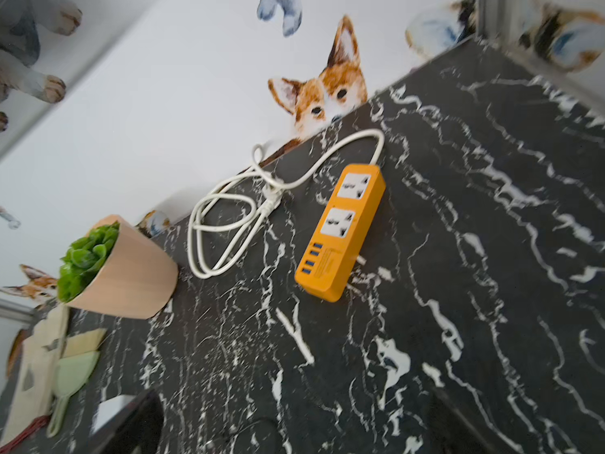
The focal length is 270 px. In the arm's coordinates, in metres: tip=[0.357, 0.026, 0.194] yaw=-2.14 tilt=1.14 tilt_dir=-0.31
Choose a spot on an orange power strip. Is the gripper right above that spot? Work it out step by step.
Orange power strip: pixel (341, 232)
Spot straight below the gripper: (402, 431)
Gap right in the image ≈ -0.023 m
Gap up in the image ≈ 0.177 m
Image right, in the arm's axes = (cos(yaw), sin(yaw)) = (cos(-2.14), sin(-2.14)) = (-0.539, -0.842)
Image up, in the arm's axes = (-sin(yaw), cos(yaw)) = (0.842, -0.539)
Move = gap right × image right + gap up × image up = -0.023 × (-0.539, -0.842) + 0.177 × (0.842, -0.539) = (0.161, -0.076) m
Goal = tip + move = (0.357, 0.026) + (0.161, -0.076) = (0.518, -0.050) m
Length of the move = √(0.161² + (-0.076)²) = 0.178 m
Lined up (within 0.02 m)? 0.178 ≥ 0.02, so no
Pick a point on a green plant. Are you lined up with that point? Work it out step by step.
Green plant: pixel (86, 258)
Spot straight below the gripper: (402, 431)
Gap right in the image ≈ -0.321 m
Gap up in the image ≈ 0.172 m
Image right, in the arm's axes = (cos(yaw), sin(yaw)) = (cos(-2.14), sin(-2.14)) = (-0.539, -0.842)
Image up, in the arm's axes = (-sin(yaw), cos(yaw)) = (0.842, -0.539)
Move = gap right × image right + gap up × image up = -0.321 × (-0.539, -0.842) + 0.172 × (0.842, -0.539) = (0.318, 0.178) m
Goal = tip + move = (0.357, 0.026) + (0.318, 0.178) = (0.675, 0.204) m
Length of the move = √(0.318² + 0.178²) = 0.364 m
Lined up (within 0.02 m)? 0.364 ≥ 0.02, so no
